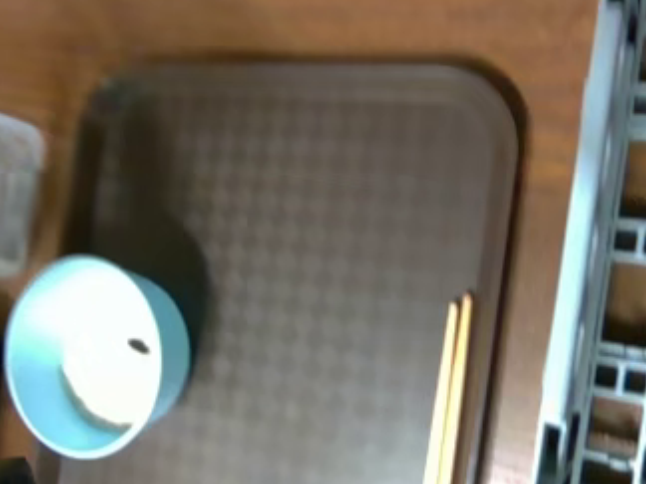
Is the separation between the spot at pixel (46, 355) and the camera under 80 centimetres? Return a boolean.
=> True
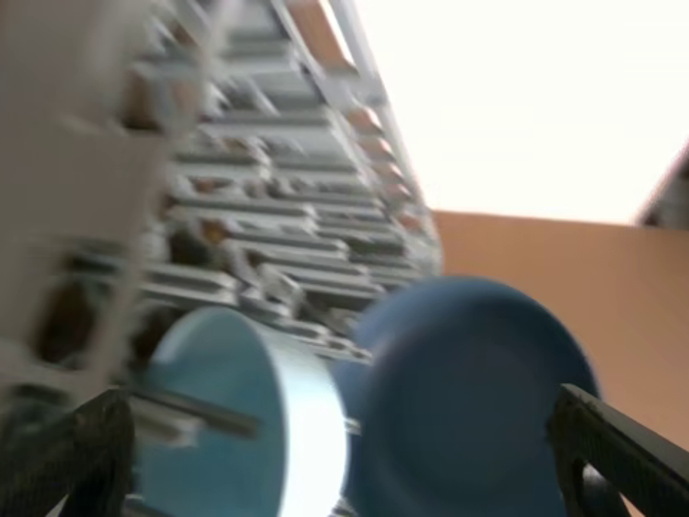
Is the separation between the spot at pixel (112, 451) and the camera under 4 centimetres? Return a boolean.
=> False
